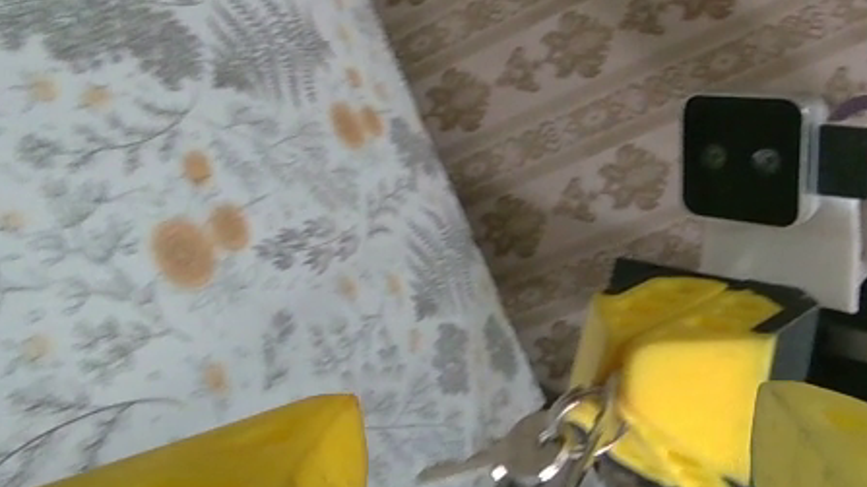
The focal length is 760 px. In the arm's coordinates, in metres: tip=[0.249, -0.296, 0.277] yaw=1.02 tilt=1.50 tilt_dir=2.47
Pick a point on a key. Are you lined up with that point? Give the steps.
Key: pixel (532, 453)
Where the gripper would land, going straight down: below the picture
Offset right in the picture ~ 0.070 m
Offset up in the picture ~ 0.054 m
Picture right, in the arm's axes = (cos(yaw), sin(yaw)) = (cos(1.02), sin(1.02)) = (0.523, 0.852)
Picture up, in the arm's axes = (-sin(yaw), cos(yaw)) = (-0.852, 0.523)
Move = offset right * picture right + offset up * picture up = 0.070 * (0.523, 0.852) + 0.054 * (-0.852, 0.523) = (-0.009, 0.088) m
Target = tip + move = (0.249, -0.296) + (-0.009, 0.088) = (0.240, -0.208) m
Distance to move = sqrt((-0.009)**2 + 0.088**2) = 0.088 m
Lined up (within 0.02 m)? 0.088 >= 0.02, so no
